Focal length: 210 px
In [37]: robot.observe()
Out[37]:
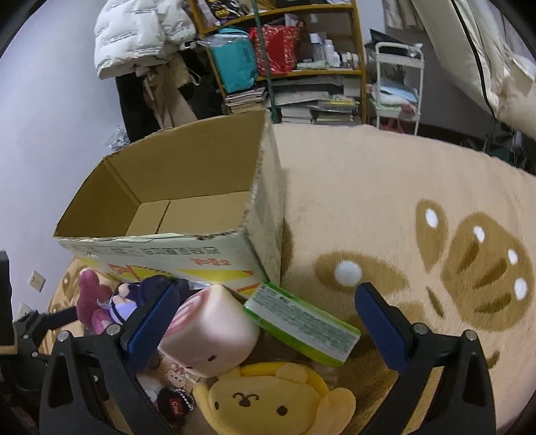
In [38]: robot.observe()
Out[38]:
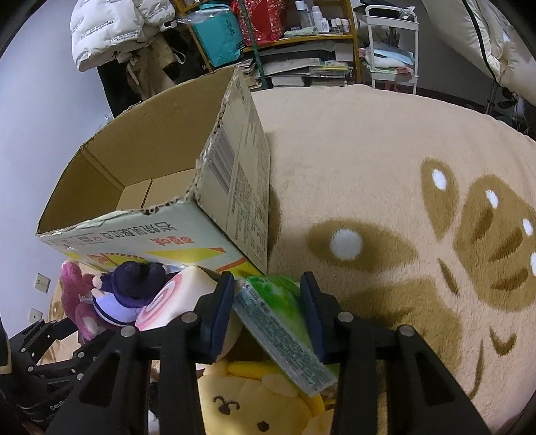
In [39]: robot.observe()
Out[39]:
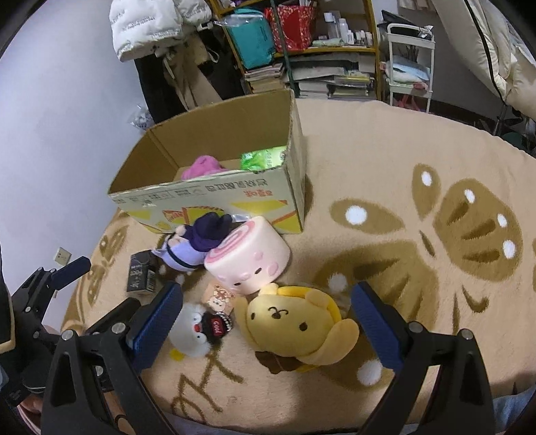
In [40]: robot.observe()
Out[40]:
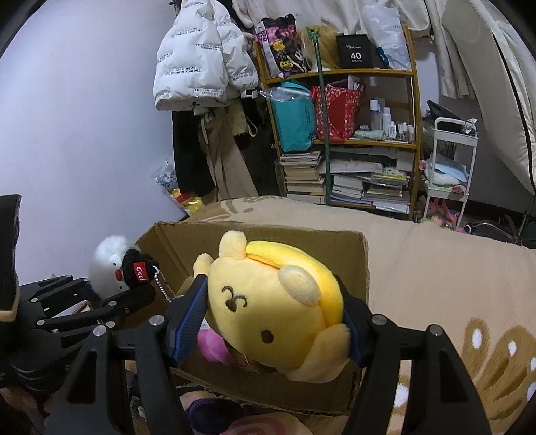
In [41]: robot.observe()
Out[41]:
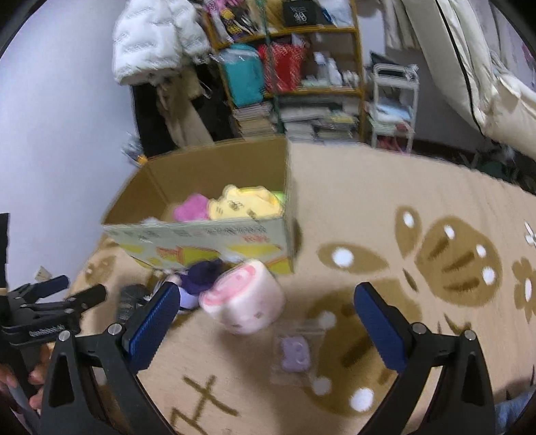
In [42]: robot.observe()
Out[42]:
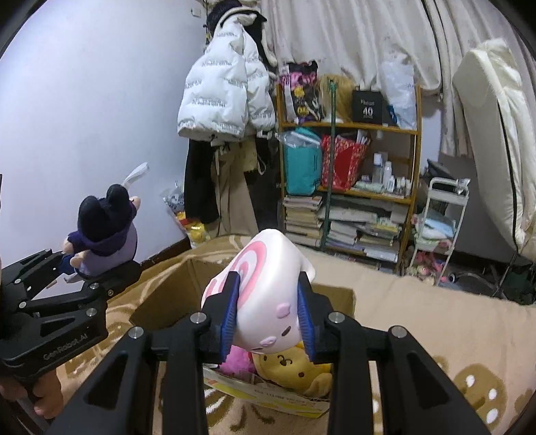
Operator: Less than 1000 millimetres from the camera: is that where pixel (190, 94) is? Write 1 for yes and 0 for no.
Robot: 1
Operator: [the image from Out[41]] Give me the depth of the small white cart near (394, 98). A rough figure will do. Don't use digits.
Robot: eight hundred twenty-five millimetres
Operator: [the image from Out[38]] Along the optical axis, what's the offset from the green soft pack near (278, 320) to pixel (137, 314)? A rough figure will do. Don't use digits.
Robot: forty-four millimetres
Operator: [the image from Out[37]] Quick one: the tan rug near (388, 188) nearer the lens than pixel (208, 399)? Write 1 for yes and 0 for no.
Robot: 0
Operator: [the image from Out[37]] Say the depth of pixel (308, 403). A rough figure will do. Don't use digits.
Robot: eighty-eight millimetres
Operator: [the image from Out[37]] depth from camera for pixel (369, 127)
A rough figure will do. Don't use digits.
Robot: three hundred fifty-four millimetres
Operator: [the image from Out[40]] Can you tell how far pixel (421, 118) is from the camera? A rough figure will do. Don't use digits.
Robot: six hundred eleven millimetres
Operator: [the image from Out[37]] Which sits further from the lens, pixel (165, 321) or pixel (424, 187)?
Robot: pixel (424, 187)
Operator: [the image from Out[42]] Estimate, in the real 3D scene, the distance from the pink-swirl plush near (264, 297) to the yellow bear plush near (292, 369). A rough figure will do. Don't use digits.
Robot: one hundred fifty millimetres
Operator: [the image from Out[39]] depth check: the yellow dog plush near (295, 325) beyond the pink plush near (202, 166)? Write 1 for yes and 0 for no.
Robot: 0
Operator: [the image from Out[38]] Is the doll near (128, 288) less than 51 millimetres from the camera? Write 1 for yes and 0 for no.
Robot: 0
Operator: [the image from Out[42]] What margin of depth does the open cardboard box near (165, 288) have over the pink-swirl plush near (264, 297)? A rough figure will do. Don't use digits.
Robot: one hundred sixty-two millimetres
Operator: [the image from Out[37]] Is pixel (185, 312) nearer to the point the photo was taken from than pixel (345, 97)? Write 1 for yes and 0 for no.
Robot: 1
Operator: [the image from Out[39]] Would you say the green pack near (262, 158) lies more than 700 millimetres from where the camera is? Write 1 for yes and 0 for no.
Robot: 0
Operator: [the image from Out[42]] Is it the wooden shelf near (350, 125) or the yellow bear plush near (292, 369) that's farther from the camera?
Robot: the wooden shelf
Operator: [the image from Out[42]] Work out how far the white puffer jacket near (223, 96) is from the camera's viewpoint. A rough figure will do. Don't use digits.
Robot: seven hundred thirty-six millimetres
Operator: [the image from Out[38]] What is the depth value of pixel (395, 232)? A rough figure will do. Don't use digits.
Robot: one hundred fifty-two millimetres
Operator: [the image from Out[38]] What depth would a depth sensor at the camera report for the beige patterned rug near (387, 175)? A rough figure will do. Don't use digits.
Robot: one hundred eighty-three millimetres
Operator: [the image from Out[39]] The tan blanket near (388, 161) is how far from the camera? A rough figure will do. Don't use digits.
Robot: two hundred sixty-nine millimetres
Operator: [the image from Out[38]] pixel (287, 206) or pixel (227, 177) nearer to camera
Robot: pixel (227, 177)
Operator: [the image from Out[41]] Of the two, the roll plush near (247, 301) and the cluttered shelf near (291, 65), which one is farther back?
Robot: the cluttered shelf
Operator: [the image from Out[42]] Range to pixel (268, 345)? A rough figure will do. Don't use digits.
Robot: one hundred two millimetres
